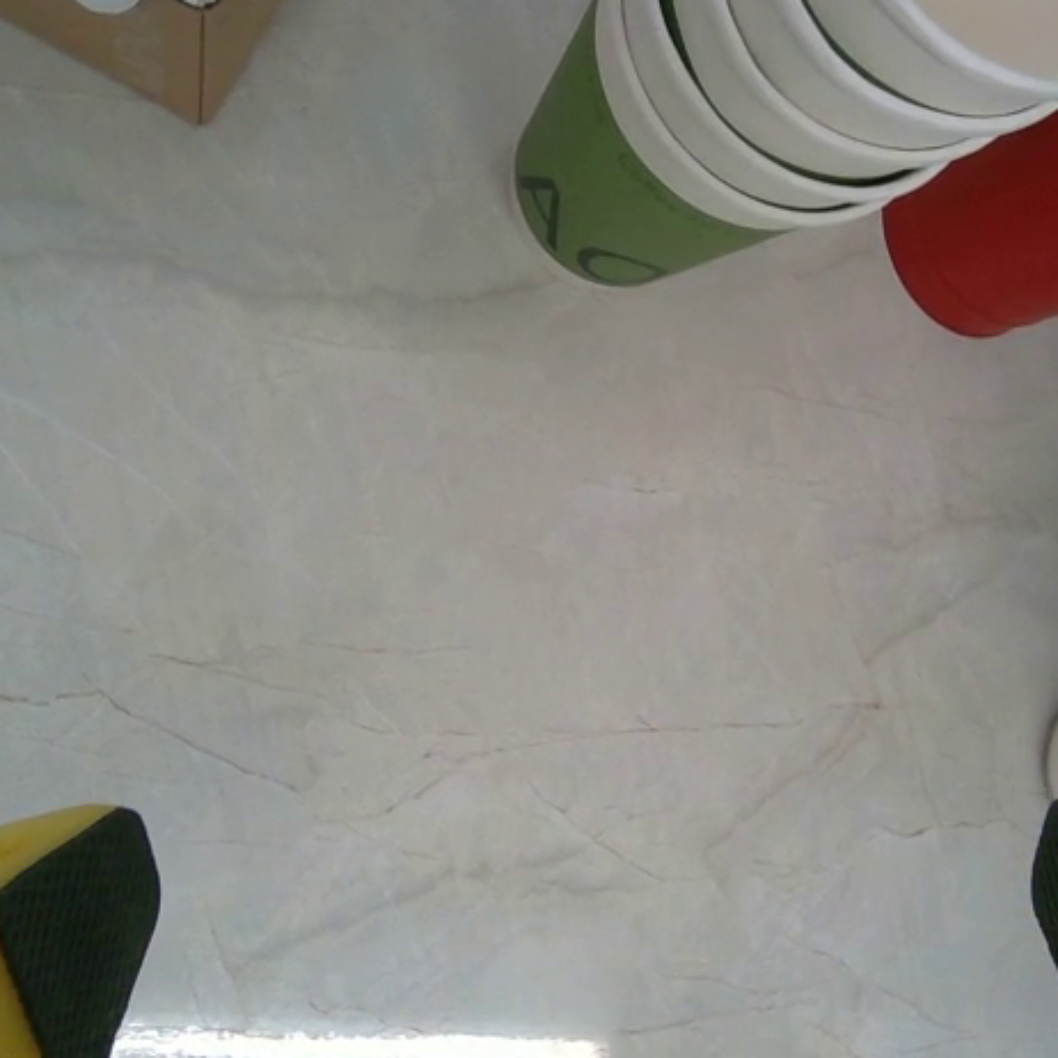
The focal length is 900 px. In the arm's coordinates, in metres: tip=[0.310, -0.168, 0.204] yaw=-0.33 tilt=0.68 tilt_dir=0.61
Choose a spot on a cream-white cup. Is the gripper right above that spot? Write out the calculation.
Cream-white cup: at (678, 101)
Going straight down, the gripper lands at: (312, 682)
Gap right in the image ≈ 0.051 m
Gap up in the image ≈ 0.124 m
Image right, in the arm's axes = (cos(yaw), sin(yaw)) = (cos(-0.33), sin(-0.33)) = (0.946, -0.324)
Image up, in the arm's axes = (-sin(yaw), cos(yaw)) = (0.324, 0.946)
Move = gap right × image right + gap up × image up = 0.051 × (0.946, -0.324) + 0.124 × (0.324, 0.946) = (0.088, 0.101) m
Target = tip + move = (0.310, -0.168) + (0.088, 0.101) = (0.398, -0.067) m
Length of the move = √(0.088² + 0.101²) = 0.134 m
Lined up (within 0.02 m)? 0.134 ≥ 0.02, so no
